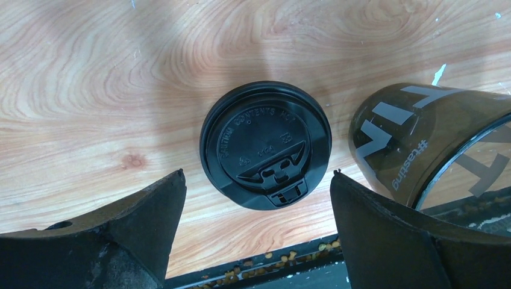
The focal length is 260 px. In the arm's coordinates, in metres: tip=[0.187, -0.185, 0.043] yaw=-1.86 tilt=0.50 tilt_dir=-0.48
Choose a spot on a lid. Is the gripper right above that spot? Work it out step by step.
Lid: at (265, 132)
Spot straight below the gripper: (255, 166)
Gap right in the picture: about 0.006 m
Gap up in the picture: about 0.023 m
Picture right, in the arm's axes = (cos(yaw), sin(yaw)) = (cos(-1.86), sin(-1.86)) = (-0.285, -0.958)
Picture up, in the arm's axes = (-sin(yaw), cos(yaw)) = (0.958, -0.285)
Move = gap right * picture right + gap up * picture up = 0.006 * (-0.285, -0.958) + 0.023 * (0.958, -0.285) = (0.020, -0.012) m
Goal = tip + move = (0.187, -0.185) + (0.020, -0.012) = (0.207, -0.197) m
Distance to move = sqrt(0.020^2 + (-0.012)^2) = 0.023 m
Lined up (within 0.02 m)? 0.023 >= 0.02, so no
